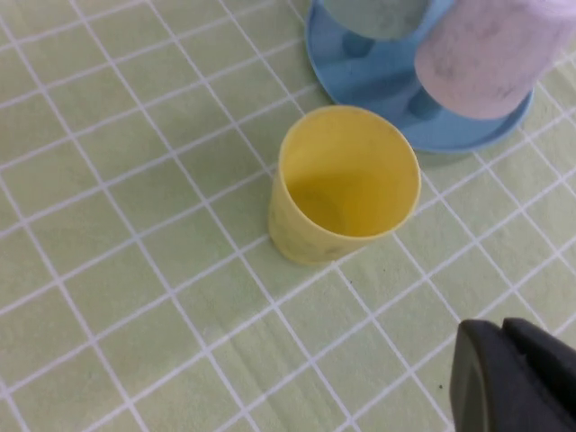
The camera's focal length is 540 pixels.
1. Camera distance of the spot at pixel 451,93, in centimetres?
About 34.0 centimetres
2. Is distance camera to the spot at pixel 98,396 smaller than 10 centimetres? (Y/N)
N
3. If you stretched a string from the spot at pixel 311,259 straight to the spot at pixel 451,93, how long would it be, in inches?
About 5.3 inches
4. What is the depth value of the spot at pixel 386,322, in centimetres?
About 34.4 centimetres
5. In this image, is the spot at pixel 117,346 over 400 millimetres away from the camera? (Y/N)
N
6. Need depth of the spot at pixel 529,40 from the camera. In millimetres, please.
About 289 millimetres
